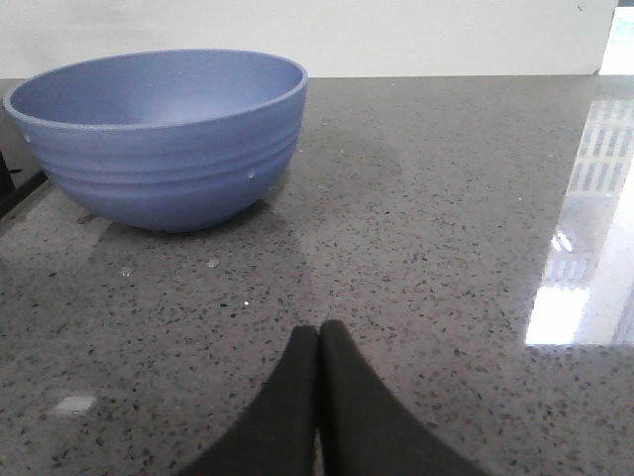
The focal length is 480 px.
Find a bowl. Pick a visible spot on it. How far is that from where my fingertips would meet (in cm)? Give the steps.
Where the fingertips would meet: pixel (323, 359), depth ≈ 11.7 cm
Bowl: pixel (163, 135), depth ≈ 19.5 cm
Forward = object depth − fingertip depth = 19.5 − 11.7 = 7.8 cm
Right of the fingertips ≈ -6.3 cm
Down from the fingertips ≈ -6.9 cm
Distance = √(forward² + right² + down²) = √(7.8² + (-6.3)² + (-6.9)²) = 12.2 cm
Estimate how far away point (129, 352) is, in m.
0.189
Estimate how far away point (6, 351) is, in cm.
19.1
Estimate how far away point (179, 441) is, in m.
0.156
